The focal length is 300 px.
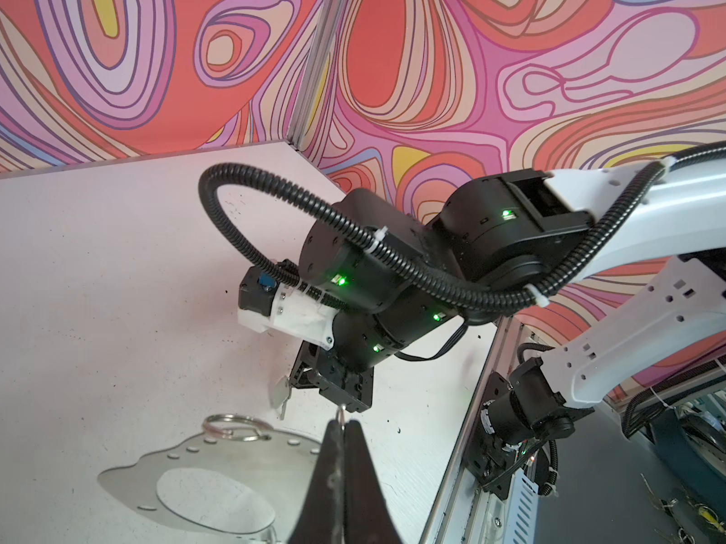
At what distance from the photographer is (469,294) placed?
0.612 ft

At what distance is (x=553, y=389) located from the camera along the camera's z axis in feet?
1.34

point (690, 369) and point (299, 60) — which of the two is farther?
point (299, 60)

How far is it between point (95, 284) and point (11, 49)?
31.1 centimetres

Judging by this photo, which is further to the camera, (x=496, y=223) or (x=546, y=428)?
(x=546, y=428)

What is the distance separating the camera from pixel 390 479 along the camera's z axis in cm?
38.9

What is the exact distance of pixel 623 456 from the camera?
2.009ft

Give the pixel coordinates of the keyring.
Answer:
[238, 427]

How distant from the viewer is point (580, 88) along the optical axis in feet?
1.80

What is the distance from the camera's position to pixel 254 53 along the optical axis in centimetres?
64.3

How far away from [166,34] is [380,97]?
1.473ft

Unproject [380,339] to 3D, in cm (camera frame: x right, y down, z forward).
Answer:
(1.3, 5.1, 25.3)

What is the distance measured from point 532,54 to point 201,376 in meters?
0.73

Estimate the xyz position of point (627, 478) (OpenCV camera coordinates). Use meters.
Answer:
(0.464, 0.342, 0.578)

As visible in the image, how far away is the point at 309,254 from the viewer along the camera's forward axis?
0.22 metres

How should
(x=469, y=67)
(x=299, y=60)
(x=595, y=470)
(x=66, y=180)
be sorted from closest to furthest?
(x=66, y=180)
(x=595, y=470)
(x=469, y=67)
(x=299, y=60)

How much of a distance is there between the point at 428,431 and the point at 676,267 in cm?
33.6

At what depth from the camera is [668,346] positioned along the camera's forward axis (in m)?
0.33
